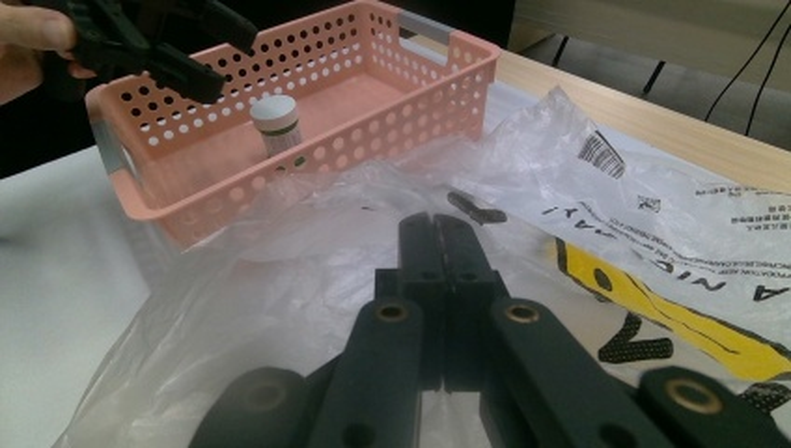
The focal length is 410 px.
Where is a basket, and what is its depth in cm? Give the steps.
Location: (308, 168)
Edge pixels: (110, 177), (496, 48)
Apparent size = sqrt((496 - 110)^2 + (177 - 48)^2) = 407 px
Actual size ≈ 29.6 cm
Distance from the camera = focal length * actual size / apparent size = 410 * 29.6 / 407 = 29.8 cm
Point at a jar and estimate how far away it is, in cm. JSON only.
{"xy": [278, 122], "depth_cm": 34.3}
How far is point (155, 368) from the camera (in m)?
0.247
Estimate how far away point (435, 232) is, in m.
0.105
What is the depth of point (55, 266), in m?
0.327
